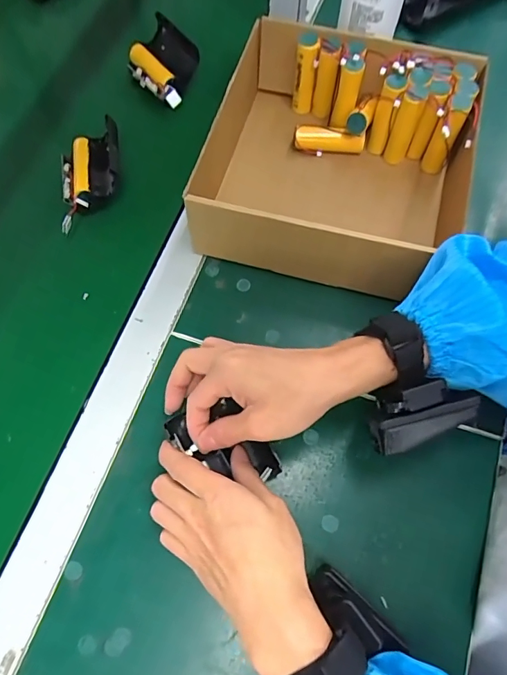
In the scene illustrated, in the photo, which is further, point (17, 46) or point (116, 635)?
point (17, 46)

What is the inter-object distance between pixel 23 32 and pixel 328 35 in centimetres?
54.9

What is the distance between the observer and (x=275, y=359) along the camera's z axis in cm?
29.7

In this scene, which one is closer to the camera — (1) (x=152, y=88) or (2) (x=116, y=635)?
(2) (x=116, y=635)

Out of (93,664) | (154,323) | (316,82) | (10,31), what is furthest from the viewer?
(10,31)

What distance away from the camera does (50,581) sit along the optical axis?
31.3cm

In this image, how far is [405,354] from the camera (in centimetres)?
29.3

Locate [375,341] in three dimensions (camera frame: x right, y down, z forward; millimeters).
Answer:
(81, 4, 300)

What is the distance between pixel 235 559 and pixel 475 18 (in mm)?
684

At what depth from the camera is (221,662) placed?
0.960 feet

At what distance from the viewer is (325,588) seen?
282 mm

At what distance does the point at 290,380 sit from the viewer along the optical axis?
0.949 ft

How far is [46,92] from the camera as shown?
80.6 cm

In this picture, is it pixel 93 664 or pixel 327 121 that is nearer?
pixel 93 664

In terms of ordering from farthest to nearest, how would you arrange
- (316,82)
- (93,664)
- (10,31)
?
(10,31) → (316,82) → (93,664)

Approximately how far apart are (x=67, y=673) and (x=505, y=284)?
15.98 inches

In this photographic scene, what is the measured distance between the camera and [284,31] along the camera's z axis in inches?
18.89

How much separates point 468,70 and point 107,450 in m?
0.475

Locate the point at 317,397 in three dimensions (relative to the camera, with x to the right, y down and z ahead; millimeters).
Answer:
(41, 41, 289)

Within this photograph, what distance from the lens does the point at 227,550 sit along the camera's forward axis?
0.877ft

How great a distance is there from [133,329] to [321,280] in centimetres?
18.0

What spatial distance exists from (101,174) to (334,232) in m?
0.257

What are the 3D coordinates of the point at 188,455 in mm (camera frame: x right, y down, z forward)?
(-48, 88, 320)
